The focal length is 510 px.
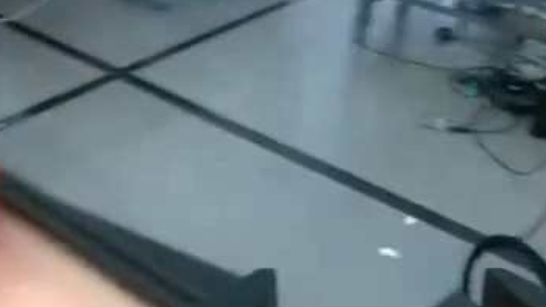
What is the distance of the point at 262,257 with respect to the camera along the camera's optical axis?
1456mm

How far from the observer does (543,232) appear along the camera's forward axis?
1554 mm

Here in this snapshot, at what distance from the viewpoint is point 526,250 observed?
113.8cm

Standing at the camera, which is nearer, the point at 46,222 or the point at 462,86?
the point at 46,222

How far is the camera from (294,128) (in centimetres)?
199.0

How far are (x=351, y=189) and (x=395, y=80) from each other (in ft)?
2.775

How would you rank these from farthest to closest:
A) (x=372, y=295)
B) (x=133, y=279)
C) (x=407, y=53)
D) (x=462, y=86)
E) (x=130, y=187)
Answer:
(x=407, y=53) > (x=462, y=86) > (x=130, y=187) > (x=372, y=295) > (x=133, y=279)

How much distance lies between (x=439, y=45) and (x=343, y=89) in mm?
768

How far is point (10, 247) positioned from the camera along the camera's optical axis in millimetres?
367

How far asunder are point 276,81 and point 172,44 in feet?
1.942

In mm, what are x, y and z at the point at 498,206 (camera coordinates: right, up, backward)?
(780, -181, -1656)

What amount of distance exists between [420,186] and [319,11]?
155.3 cm

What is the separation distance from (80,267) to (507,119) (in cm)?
212.3

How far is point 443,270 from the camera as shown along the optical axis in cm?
142.2

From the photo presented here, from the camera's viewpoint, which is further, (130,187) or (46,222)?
(130,187)

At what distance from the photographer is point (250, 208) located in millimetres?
1623

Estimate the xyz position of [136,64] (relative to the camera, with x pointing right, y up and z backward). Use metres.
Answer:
(-0.590, 0.384, -2.350)

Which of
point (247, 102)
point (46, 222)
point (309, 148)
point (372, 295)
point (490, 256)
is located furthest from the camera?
point (247, 102)

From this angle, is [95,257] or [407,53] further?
[407,53]

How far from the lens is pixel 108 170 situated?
175.2 cm

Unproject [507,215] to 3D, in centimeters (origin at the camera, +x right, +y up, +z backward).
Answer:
(79.8, -21.0, -162.1)

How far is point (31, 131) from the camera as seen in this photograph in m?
1.916

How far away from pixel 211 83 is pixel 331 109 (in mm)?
536
